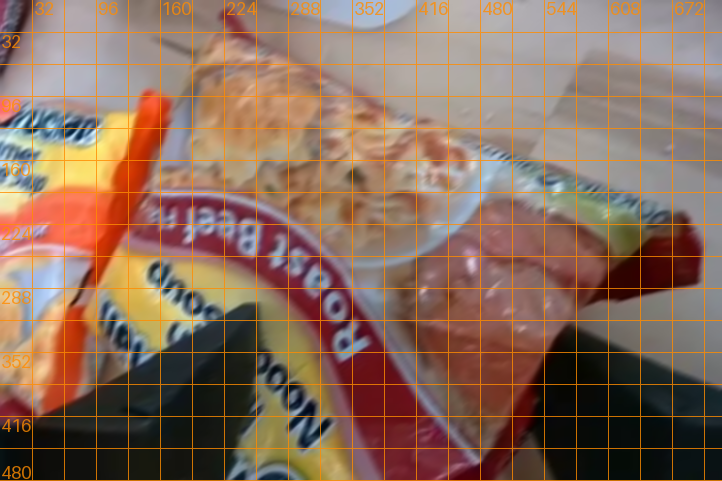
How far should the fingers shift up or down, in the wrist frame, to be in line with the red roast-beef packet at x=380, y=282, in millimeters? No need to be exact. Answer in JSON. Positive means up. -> {"up_mm": 20}
